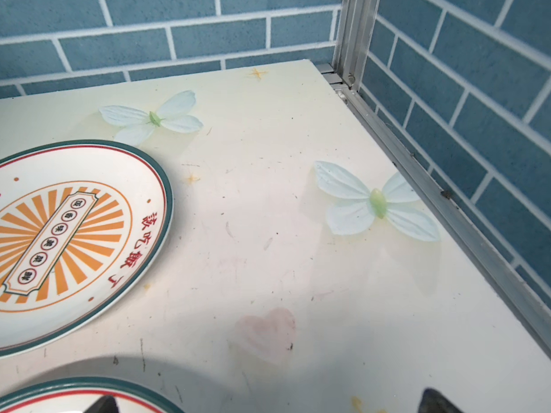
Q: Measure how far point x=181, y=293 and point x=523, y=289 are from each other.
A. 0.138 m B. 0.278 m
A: B
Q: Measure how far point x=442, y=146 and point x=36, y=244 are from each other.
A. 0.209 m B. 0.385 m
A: B
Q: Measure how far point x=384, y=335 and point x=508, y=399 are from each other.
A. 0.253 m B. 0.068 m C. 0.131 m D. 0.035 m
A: B
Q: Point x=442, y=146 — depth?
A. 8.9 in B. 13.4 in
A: B
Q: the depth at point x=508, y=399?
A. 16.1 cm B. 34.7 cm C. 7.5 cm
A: A
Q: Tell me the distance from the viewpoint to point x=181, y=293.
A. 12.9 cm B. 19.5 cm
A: B
